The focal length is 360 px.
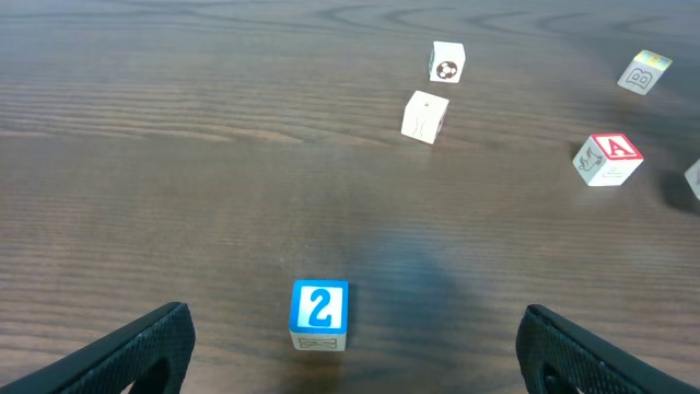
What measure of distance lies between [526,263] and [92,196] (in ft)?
1.050

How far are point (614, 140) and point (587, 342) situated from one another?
27.2 cm

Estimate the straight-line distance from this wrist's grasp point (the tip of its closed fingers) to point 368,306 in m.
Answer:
0.129

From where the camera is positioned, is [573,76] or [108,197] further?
[573,76]

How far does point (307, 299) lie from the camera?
0.619 ft

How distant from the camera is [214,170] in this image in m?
0.287

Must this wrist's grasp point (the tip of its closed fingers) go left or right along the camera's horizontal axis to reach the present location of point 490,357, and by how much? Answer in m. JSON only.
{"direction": "right", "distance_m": 0.080}

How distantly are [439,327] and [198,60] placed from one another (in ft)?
1.189

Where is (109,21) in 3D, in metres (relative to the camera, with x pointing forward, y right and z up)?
(0.438, -0.302, 0.219)

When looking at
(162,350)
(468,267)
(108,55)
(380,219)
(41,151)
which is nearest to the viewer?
(162,350)

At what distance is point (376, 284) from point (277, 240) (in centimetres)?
7.5

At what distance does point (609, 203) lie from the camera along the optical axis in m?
0.278

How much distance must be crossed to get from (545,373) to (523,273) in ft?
0.554

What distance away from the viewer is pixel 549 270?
0.239 metres

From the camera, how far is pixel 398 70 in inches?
15.24

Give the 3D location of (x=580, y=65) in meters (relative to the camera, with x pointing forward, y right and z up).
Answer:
(0.407, 0.264, 0.153)

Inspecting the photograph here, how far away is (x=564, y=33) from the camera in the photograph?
1.494 ft

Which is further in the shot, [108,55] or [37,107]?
[108,55]

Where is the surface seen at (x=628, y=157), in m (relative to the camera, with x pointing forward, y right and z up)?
(0.267, 0.210, 0.031)

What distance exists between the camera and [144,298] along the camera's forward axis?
0.218 meters

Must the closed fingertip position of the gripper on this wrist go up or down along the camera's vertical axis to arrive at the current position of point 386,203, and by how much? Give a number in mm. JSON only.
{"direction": "up", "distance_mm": 29}

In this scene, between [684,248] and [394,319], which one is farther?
[684,248]

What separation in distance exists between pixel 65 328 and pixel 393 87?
0.326m

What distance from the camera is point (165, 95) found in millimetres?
346

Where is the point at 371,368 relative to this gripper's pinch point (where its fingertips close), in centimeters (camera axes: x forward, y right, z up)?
(10.2, 1.1, -6.1)

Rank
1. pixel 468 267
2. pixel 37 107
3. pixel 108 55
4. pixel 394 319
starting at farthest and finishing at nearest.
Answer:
pixel 108 55 → pixel 37 107 → pixel 468 267 → pixel 394 319

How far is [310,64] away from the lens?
1.278 ft
